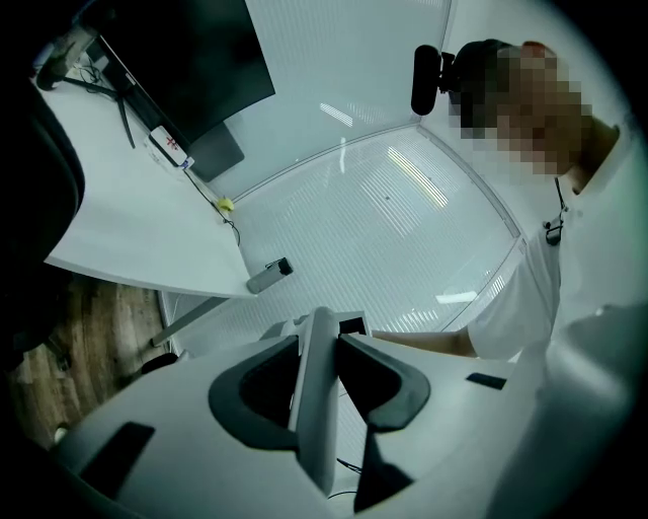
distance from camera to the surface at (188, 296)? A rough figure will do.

0.71 m

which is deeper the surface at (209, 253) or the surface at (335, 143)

the surface at (335, 143)

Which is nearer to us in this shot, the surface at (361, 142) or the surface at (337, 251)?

the surface at (337, 251)

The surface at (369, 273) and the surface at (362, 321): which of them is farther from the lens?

the surface at (369, 273)

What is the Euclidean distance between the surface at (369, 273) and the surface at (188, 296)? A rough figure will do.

1.01 m

